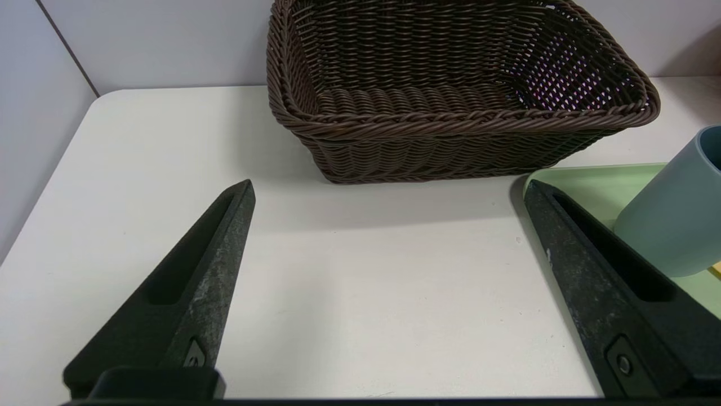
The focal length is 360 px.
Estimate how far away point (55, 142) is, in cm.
34.1
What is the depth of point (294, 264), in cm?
28.4
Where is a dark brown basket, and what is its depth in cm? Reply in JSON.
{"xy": [450, 85], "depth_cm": 41.5}
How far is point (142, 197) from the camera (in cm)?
31.7
